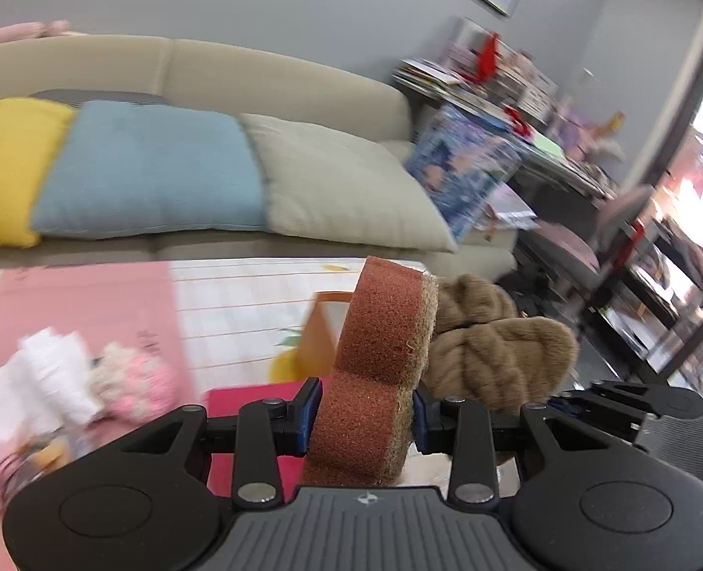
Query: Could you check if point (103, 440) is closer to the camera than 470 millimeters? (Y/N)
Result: Y
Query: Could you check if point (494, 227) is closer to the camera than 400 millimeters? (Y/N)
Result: N
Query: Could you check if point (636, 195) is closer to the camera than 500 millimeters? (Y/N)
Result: N
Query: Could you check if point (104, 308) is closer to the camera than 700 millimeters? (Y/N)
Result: Y
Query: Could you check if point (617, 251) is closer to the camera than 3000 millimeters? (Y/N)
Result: Y
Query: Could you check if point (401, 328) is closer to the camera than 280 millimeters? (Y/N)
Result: Y
